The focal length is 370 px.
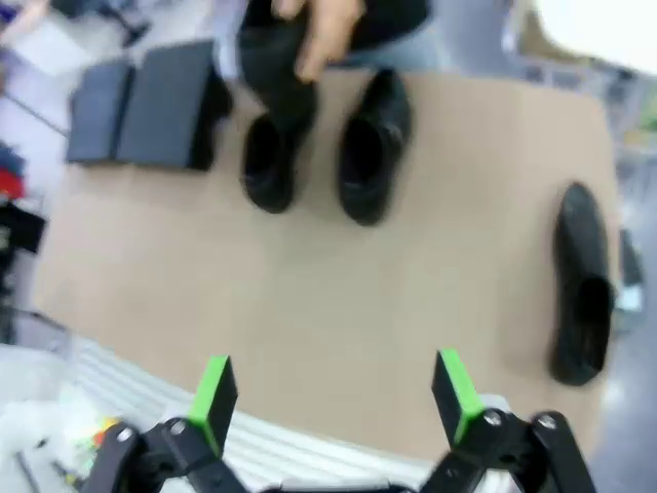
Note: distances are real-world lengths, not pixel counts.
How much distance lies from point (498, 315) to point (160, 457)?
0.461 meters

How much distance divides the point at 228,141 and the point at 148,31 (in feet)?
9.243

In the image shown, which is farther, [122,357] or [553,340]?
[122,357]

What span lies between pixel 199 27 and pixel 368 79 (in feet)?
7.807

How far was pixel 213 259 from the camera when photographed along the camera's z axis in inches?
23.60

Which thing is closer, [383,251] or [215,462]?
[215,462]

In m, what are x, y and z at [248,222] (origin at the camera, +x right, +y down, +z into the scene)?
(-0.129, -0.054, 0.598)

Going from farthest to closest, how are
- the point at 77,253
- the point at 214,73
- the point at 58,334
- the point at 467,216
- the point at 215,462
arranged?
1. the point at 58,334
2. the point at 77,253
3. the point at 214,73
4. the point at 467,216
5. the point at 215,462

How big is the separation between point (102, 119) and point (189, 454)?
0.835 m

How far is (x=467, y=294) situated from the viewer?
18.78 inches

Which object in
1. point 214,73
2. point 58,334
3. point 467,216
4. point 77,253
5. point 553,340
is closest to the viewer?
point 553,340

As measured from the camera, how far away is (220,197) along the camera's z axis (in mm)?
628

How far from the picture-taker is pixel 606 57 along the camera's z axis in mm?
486

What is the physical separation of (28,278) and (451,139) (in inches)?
113.59

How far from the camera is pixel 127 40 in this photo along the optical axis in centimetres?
250.6

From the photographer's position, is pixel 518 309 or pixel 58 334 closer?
pixel 518 309

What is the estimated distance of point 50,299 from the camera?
708 millimetres

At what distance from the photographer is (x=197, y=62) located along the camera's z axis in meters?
0.590

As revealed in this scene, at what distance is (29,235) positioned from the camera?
1.410 metres

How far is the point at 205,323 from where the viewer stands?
0.574 metres

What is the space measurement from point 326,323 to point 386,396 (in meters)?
0.132

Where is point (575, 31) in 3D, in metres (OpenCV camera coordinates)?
(0.479, -0.436, 0.514)

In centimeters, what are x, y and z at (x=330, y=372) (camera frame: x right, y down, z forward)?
(0.2, 16.1, 50.2)
